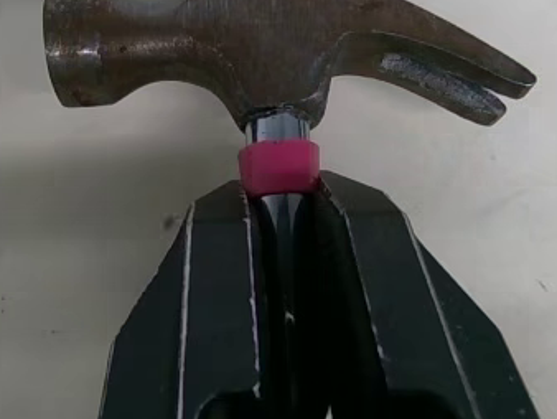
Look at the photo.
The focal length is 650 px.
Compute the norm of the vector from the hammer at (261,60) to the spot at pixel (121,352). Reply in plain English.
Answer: Straight-line distance, the hammer at (261,60) to the spot at pixel (121,352): 0.052 metres.
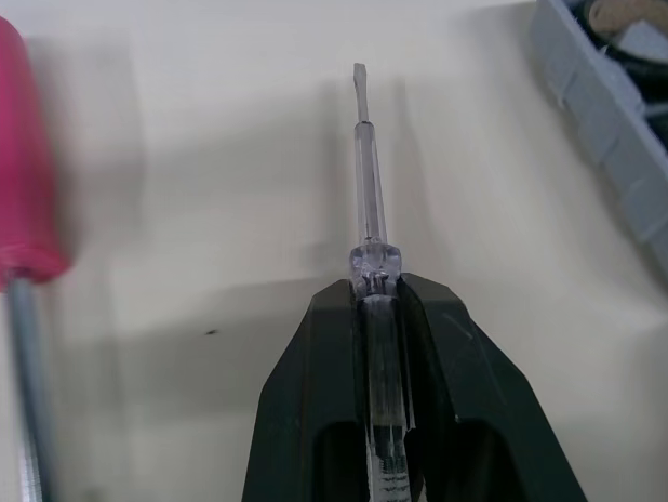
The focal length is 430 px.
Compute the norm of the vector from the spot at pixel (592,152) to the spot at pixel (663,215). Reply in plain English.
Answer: Straight-line distance, the spot at pixel (592,152) to the spot at pixel (663,215): 0.029 metres.
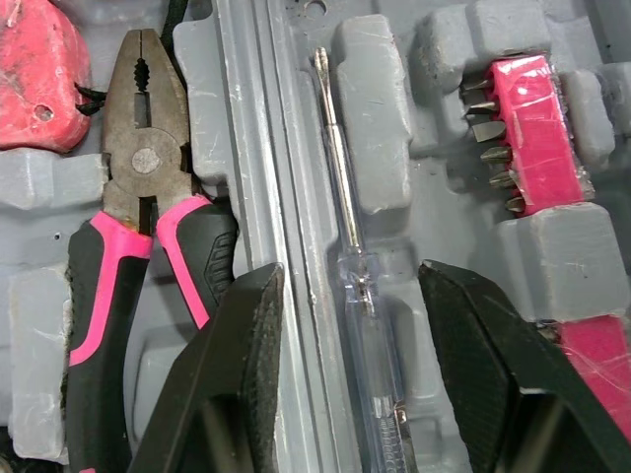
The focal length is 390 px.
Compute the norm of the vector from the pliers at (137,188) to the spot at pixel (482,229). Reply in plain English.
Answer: Straight-line distance, the pliers at (137,188) to the spot at pixel (482,229): 0.102 metres.
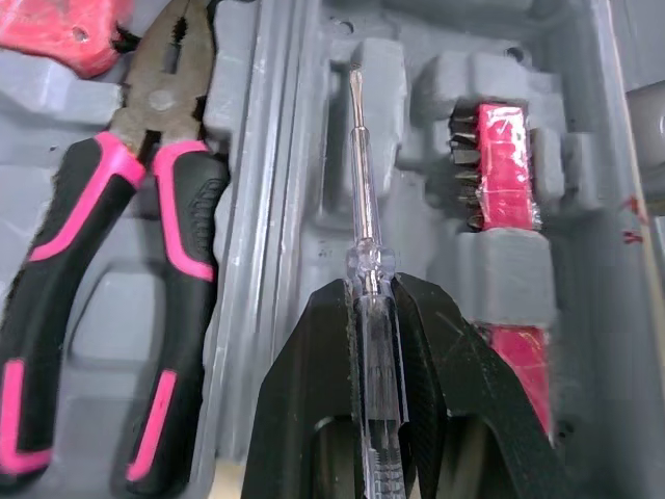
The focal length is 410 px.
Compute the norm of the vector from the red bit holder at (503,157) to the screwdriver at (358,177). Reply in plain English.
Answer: Straight-line distance, the red bit holder at (503,157) to the screwdriver at (358,177): 0.058 metres.
